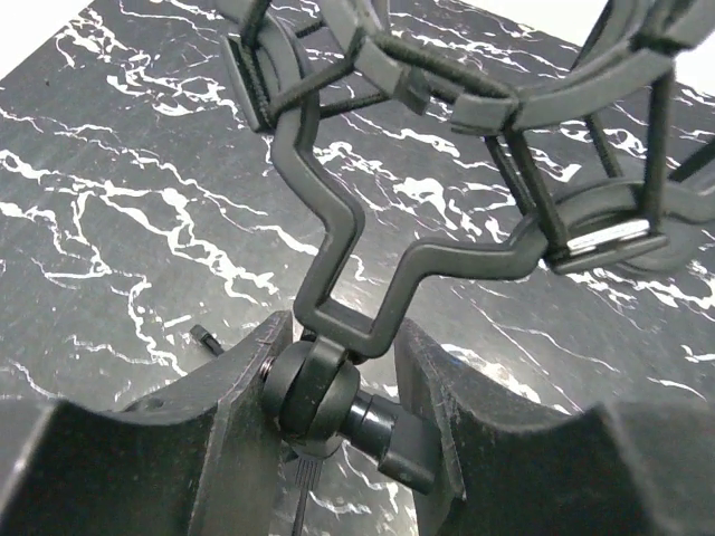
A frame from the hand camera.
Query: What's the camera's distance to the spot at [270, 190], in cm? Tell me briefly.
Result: The spot at [270, 190] has a depth from the camera of 33.9 centimeters.
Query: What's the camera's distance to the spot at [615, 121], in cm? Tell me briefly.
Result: The spot at [615, 121] has a depth from the camera of 41.8 centimeters.
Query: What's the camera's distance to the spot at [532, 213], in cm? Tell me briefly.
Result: The spot at [532, 213] has a depth from the camera of 8.1 centimeters.
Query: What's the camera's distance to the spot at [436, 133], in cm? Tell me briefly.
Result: The spot at [436, 133] has a depth from the camera of 38.4 centimeters.
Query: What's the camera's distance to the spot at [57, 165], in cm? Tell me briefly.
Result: The spot at [57, 165] has a depth from the camera of 32.7 centimeters.
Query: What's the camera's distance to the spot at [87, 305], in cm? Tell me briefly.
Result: The spot at [87, 305] has a depth from the camera of 28.5 centimeters.
